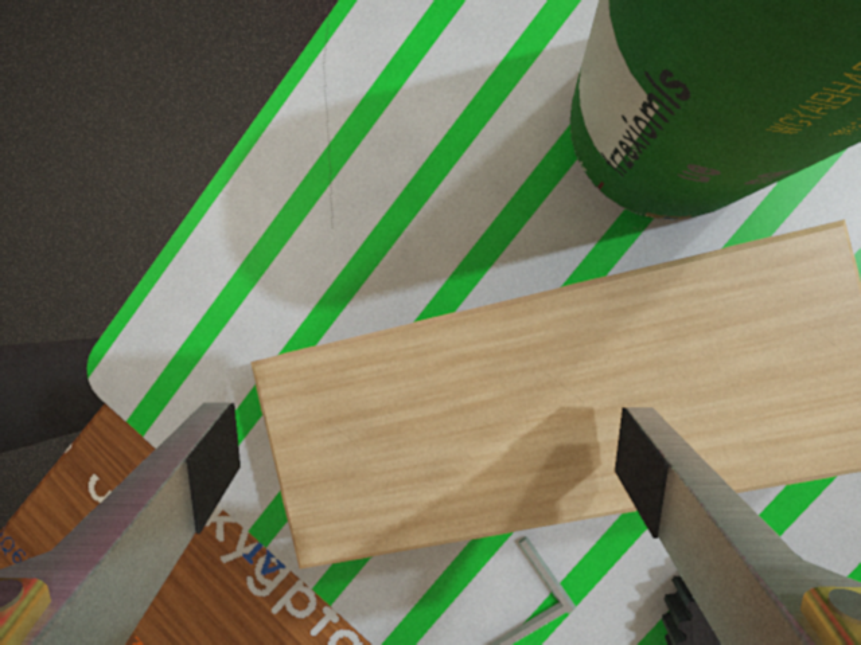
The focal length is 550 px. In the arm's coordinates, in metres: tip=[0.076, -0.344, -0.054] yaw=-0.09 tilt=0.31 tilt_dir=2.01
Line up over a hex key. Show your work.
Hex key: pixel (549, 613)
Spot straight below the gripper: (440, 418)
Offset right in the image ≈ 0.027 m
Offset up in the image ≈ -0.058 m
Image right, in the arm's axes = (cos(yaw), sin(yaw)) = (cos(-0.09), sin(-0.09)) = (0.996, -0.090)
Image up, in the arm's axes = (-sin(yaw), cos(yaw)) = (0.090, 0.996)
Move = offset right × image right + offset up × image up = 0.027 × (0.996, -0.090) + (-0.058) × (0.090, 0.996) = (0.022, -0.060) m
Target = tip + move = (0.076, -0.344) + (0.022, -0.060) = (0.098, -0.404) m
Length of the move = √(0.022² + (-0.060)²) = 0.064 m
Lined up before the move (within 0.02 m)? 0.064 ≥ 0.02, so no
